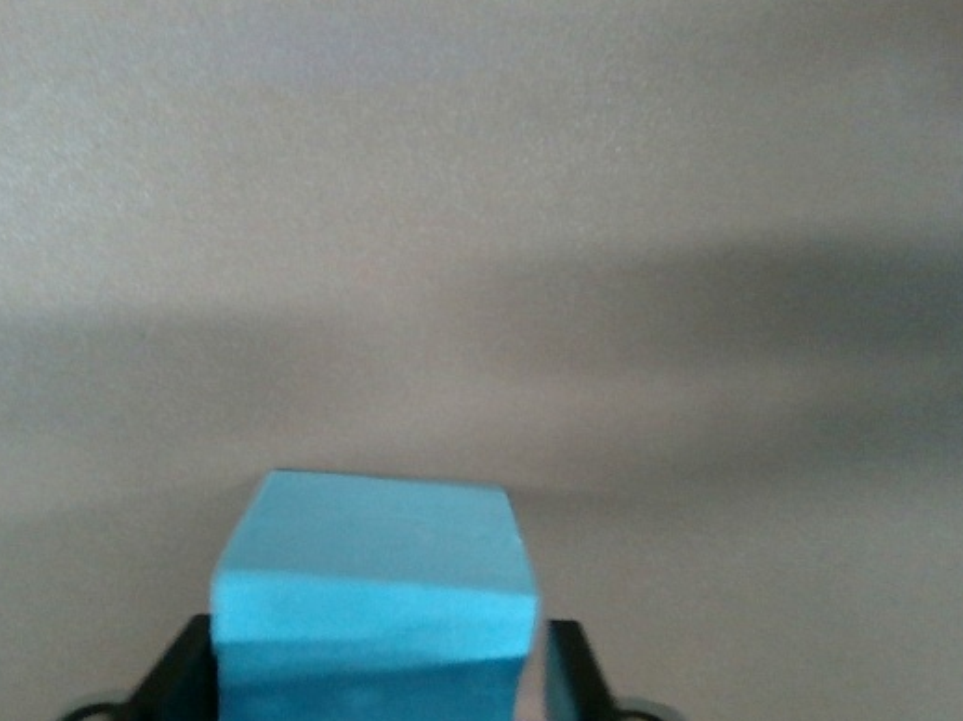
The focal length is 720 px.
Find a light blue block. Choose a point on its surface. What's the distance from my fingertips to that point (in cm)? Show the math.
Where the fingertips would meet: pixel (386, 670), depth ≈ 16.4 cm
Light blue block: pixel (374, 603), depth ≈ 12.7 cm
Ahead = object depth - fingertip depth = 12.7 - 16.4 = -3.7 cm
Right of the fingertips ≈ 0.0 cm
Down from the fingertips ≈ -2.6 cm
Distance = √(ahead² + right² + down²) = √((-3.7)² + 0.0² + (-2.6)²) = 4.5 cm
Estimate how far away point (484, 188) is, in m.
0.171
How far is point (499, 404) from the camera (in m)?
0.183
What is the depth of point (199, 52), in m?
0.162
